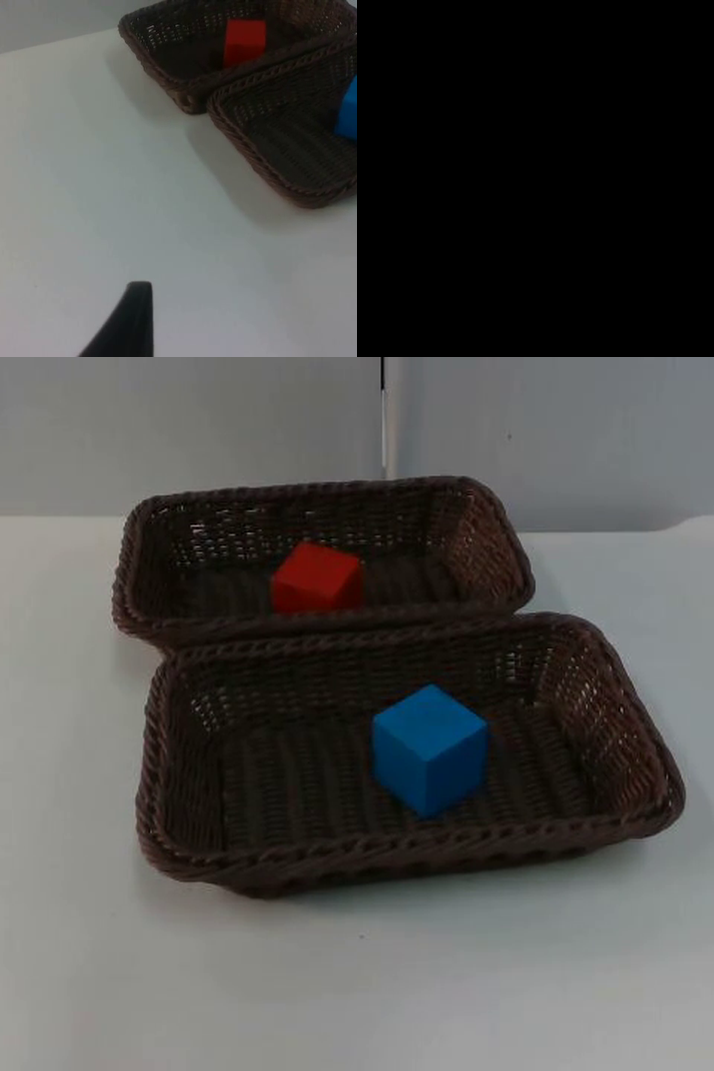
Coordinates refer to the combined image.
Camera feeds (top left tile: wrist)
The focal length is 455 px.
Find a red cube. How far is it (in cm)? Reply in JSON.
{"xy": [245, 41], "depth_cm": 58.0}
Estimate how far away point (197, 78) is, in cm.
52.9
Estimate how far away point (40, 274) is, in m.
0.460
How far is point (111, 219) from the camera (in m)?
0.498
